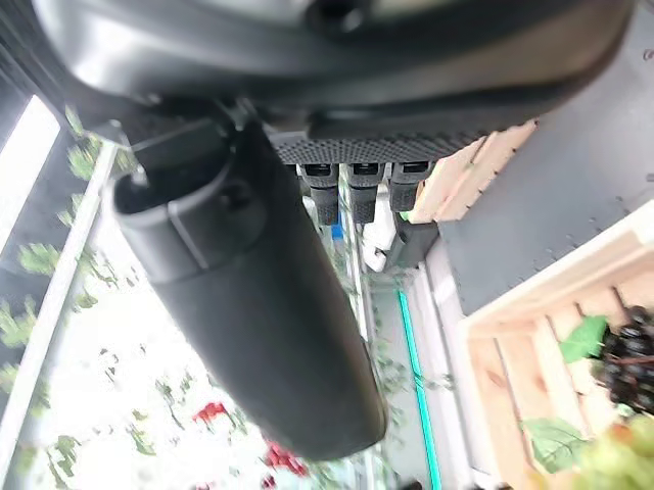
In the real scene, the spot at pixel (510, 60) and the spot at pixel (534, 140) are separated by 58 cm, point to point.
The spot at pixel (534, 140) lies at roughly 50 cm from the camera.
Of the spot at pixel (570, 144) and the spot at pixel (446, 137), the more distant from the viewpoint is the spot at pixel (570, 144).
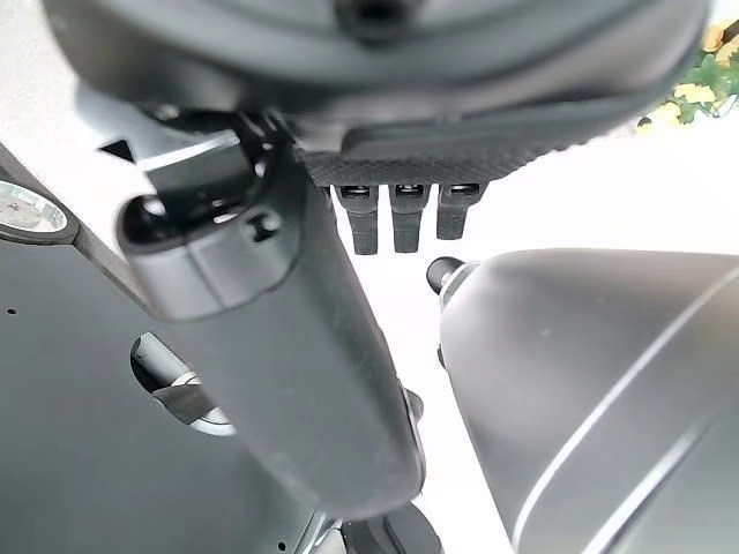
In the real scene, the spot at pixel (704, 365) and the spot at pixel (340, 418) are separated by 8 cm, point to point.
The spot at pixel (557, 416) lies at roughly 8 cm from the camera.
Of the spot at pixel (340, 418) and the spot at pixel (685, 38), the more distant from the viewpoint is the spot at pixel (340, 418).
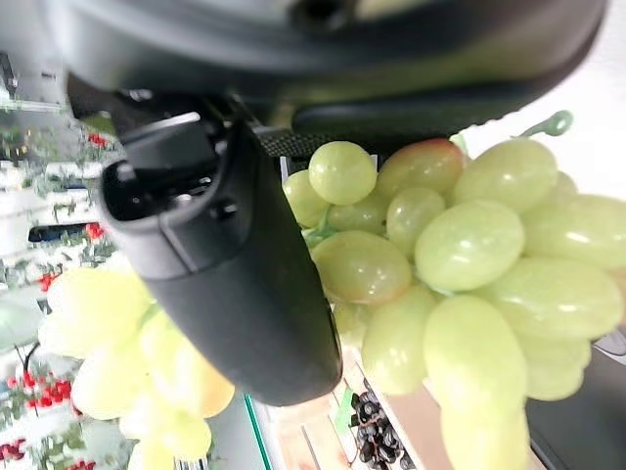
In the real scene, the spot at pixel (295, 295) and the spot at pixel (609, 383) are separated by 55 cm, point to point.
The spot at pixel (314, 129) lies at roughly 7 cm from the camera.
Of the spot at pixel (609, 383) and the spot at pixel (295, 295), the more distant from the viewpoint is the spot at pixel (609, 383).
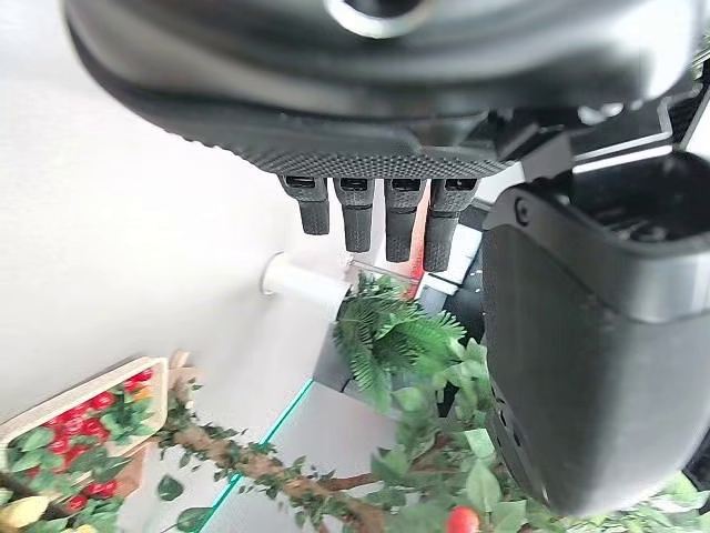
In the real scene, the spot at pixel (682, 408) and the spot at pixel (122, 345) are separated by 133 cm, point to point.
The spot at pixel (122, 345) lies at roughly 107 cm from the camera.
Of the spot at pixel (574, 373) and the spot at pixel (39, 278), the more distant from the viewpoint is the spot at pixel (39, 278).
